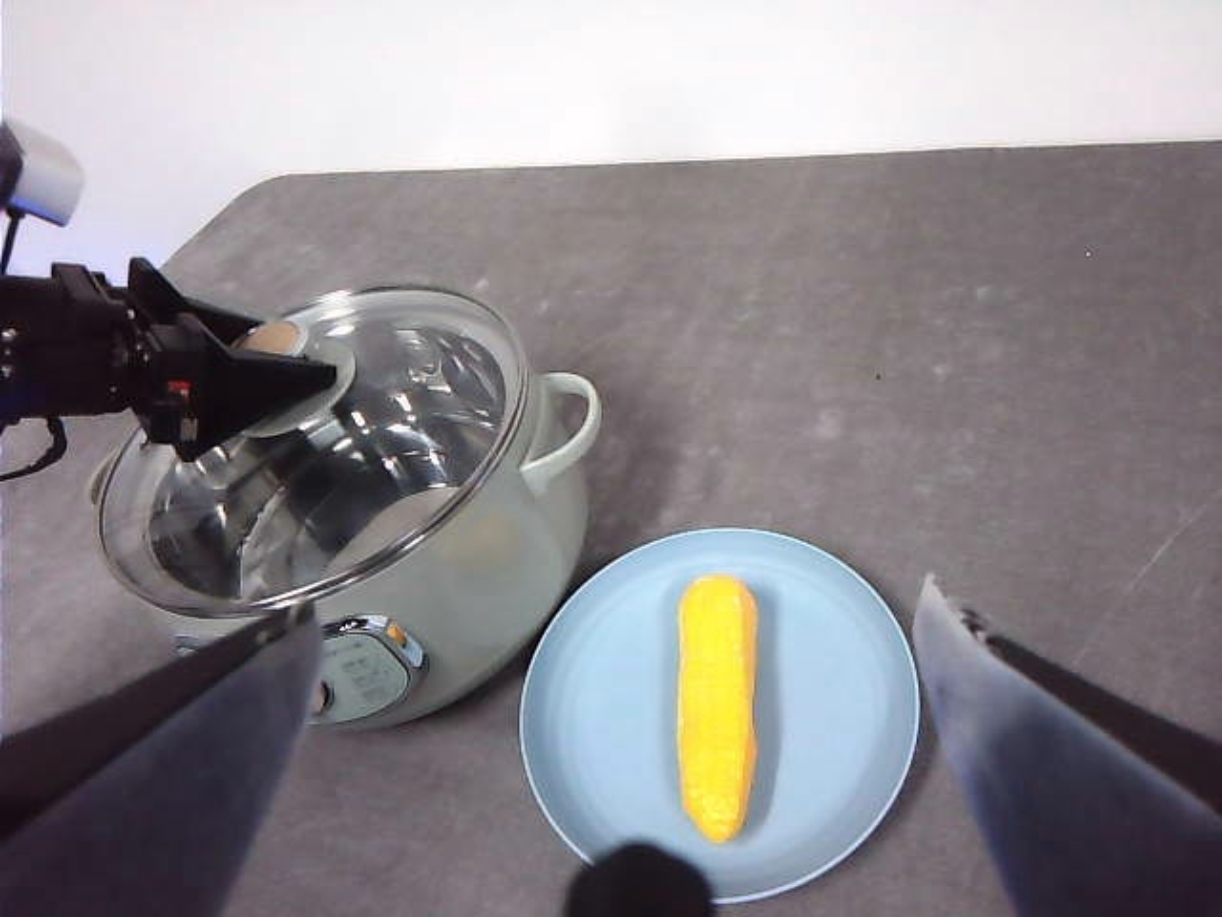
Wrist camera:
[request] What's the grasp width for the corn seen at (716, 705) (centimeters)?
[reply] 3.7 cm, roughly.
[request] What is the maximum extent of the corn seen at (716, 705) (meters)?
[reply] It's about 0.131 m long.
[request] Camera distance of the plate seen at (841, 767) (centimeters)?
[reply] Close to 41.1 cm.
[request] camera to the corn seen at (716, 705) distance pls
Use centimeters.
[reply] 41.1 cm.
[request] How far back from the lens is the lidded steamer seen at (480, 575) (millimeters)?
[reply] 429 mm or so.
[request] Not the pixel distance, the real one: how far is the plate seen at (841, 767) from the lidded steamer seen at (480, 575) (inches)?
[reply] About 7.7 in apart.
